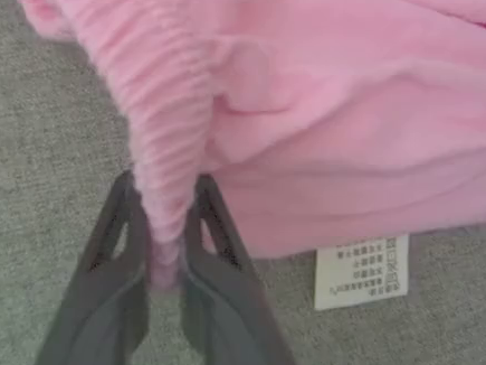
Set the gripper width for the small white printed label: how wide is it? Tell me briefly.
Looks like 1.5 centimeters.
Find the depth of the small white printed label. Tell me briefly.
14.2 centimeters.
